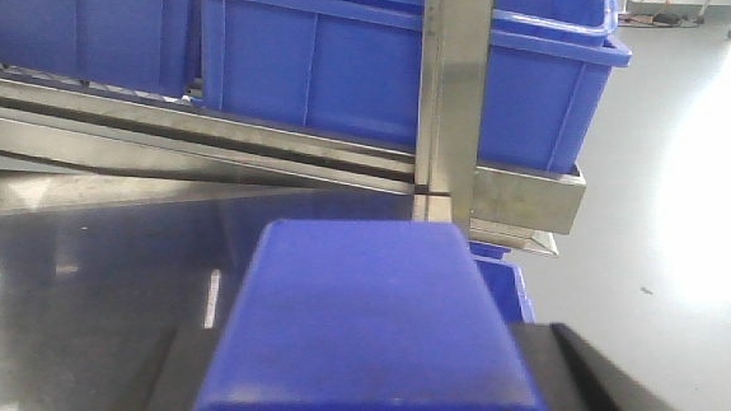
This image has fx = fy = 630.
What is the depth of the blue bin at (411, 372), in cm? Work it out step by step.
Actual size ≈ 3.9 cm
Opposite edges: (207, 372), (526, 372)
Size in the image = 526 - 207 = 319 px
Distance = focal length · actual size / size in the image = 630 · 3.9 / 319 = 7.7 cm
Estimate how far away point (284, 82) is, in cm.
71.8
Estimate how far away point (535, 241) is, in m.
0.760
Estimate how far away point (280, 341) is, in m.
0.083
